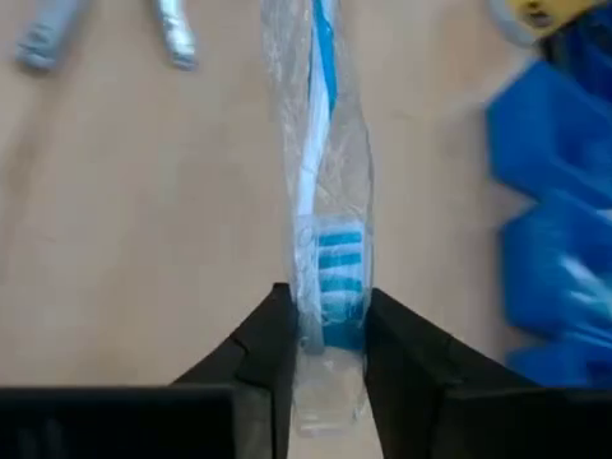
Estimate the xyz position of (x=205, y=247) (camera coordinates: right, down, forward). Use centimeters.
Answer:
(-5.6, 1.0, 22.6)

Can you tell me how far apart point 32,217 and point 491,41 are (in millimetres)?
488

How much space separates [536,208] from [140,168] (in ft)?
1.003

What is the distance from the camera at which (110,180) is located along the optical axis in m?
0.205

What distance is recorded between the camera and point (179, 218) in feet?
0.726

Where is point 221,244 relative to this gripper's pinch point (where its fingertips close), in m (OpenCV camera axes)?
(-0.052, -0.011, 0.122)

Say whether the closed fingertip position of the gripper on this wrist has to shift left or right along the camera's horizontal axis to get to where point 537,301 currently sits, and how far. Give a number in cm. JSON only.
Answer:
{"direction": "right", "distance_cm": 17.3}

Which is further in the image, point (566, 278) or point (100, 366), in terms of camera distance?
point (566, 278)

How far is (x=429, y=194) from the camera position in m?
0.341

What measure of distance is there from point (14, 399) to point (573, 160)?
0.551 metres

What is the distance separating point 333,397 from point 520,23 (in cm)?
55.6

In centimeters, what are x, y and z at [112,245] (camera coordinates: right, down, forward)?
(-9.6, 0.8, 19.9)

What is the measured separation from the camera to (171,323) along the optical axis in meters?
0.205

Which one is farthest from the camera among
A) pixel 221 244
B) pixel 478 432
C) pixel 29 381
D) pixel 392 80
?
pixel 392 80

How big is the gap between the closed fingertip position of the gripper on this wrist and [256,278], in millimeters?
133

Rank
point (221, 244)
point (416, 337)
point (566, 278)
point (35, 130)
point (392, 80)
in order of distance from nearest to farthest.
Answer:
point (416, 337) → point (35, 130) → point (221, 244) → point (566, 278) → point (392, 80)

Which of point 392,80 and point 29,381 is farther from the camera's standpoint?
point 392,80

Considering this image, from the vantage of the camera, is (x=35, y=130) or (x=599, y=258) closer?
(x=35, y=130)

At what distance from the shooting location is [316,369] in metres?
0.093

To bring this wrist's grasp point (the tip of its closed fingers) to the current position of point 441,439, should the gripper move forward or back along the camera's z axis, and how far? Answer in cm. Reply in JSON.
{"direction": "back", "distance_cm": 5.1}

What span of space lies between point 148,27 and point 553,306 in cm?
33.4

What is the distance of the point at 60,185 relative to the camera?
192 millimetres

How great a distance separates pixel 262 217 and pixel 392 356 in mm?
182

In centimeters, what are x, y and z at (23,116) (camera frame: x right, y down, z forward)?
(-13.6, -5.4, 18.9)

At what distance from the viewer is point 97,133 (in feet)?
0.680

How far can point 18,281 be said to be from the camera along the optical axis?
0.173 m

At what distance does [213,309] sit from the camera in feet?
0.718
